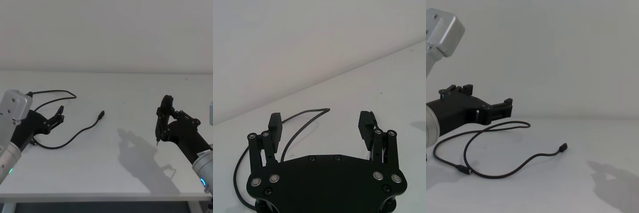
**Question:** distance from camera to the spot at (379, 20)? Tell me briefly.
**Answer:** Close to 61.9 centimeters.

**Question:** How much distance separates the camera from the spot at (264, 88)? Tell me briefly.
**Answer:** About 54.7 centimeters from the camera.

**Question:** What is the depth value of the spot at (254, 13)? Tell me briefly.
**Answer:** 45.1 centimeters, roughly.

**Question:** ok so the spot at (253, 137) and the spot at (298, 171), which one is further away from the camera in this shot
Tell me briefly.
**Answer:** The spot at (253, 137) lies farther out.

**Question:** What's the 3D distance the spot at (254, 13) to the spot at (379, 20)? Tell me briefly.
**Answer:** I get 42.4 centimeters.

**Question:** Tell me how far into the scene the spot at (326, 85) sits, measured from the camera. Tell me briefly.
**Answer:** It's roughly 60.6 centimeters from the lens.

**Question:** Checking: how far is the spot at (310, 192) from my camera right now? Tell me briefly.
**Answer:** Looks like 9.6 centimeters.

